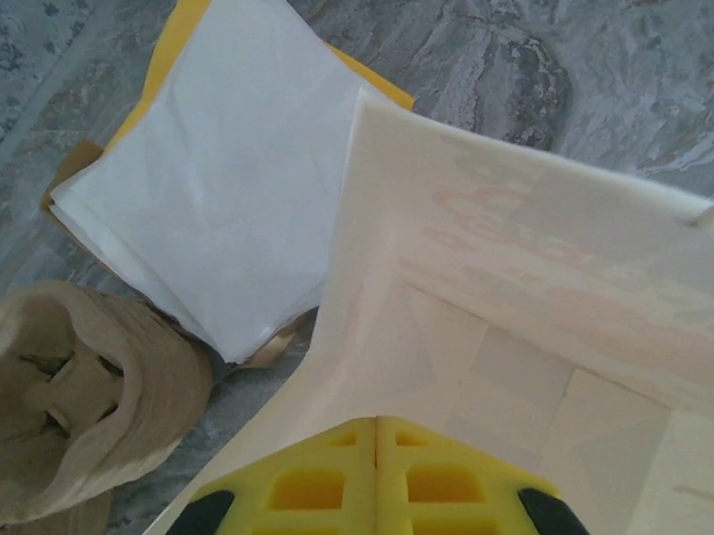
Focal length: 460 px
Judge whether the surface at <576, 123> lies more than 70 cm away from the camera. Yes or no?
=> no
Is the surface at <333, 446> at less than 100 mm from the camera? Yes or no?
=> yes
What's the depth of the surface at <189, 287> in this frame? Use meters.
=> roughly 0.319 m
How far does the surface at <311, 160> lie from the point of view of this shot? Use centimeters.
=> roughly 31.9 cm
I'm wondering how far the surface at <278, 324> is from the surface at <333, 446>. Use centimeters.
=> roughly 22.1 cm
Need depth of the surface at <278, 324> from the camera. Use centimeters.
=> roughly 29.4 cm
